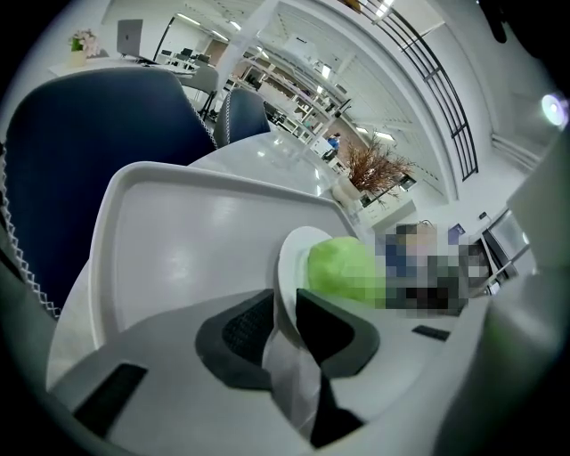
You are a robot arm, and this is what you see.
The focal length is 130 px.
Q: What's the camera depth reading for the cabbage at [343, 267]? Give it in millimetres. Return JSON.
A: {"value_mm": 123}
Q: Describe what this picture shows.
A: A fisheye view from a gripper shows its dark-tipped jaws by a white plate and a round green object, with a pale tray on a table, dark blue chairs and a bright open room behind.
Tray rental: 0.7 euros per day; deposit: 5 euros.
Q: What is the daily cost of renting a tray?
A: 0.7 euros
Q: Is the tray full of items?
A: No, it's mostly empty.
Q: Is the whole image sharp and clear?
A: No, the picture is somewhat soft, and one patch on the right is pixelated.
